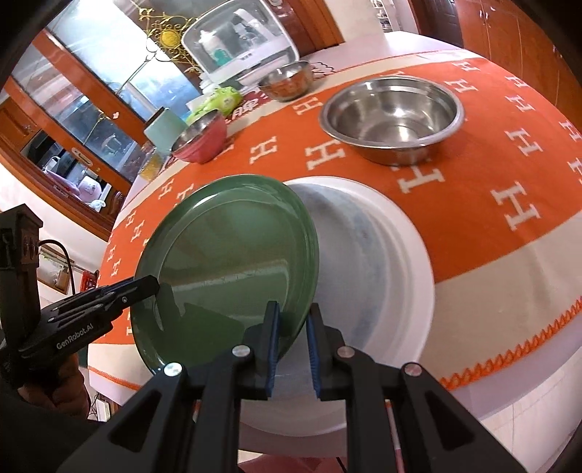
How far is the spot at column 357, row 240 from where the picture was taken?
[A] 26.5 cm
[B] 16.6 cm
B
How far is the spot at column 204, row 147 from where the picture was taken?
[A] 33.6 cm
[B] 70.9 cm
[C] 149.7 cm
A
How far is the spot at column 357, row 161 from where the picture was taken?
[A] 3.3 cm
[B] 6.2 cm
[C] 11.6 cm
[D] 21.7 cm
D
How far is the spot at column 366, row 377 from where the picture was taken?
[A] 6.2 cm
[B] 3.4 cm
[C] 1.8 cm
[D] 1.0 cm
A
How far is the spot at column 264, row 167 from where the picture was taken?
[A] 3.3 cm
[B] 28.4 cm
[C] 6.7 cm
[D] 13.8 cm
B
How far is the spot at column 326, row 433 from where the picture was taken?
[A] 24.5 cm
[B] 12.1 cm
B
